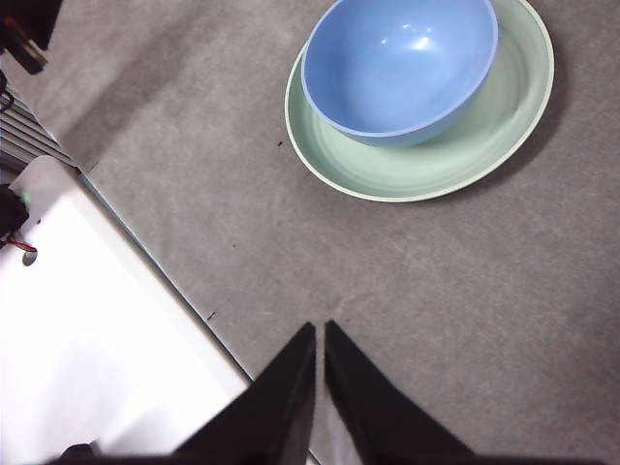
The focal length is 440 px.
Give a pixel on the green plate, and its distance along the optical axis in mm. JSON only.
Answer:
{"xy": [426, 168], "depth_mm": 326}

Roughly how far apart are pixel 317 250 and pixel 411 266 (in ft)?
0.242

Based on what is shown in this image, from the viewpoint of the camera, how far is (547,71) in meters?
0.297

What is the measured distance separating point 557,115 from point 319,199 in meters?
0.182

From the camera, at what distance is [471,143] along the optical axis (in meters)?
0.314

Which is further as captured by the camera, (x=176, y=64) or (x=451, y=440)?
(x=176, y=64)

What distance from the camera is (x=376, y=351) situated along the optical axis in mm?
301

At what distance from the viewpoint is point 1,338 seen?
41.9 centimetres

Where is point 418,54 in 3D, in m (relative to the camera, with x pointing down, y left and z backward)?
(-0.139, -0.079, -0.345)

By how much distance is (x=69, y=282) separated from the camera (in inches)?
16.21

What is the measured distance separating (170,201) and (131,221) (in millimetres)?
43

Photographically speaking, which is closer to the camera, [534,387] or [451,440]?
[451,440]

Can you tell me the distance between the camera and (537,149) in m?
0.306

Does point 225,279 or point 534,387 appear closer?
point 534,387

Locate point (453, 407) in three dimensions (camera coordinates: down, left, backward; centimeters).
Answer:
(11.0, -8.5, -27.5)

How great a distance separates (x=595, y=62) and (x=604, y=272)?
15.4 cm

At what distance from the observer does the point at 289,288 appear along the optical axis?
338 millimetres

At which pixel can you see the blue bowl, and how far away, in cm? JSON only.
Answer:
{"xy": [402, 66], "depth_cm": 34.9}

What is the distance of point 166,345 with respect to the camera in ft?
1.167
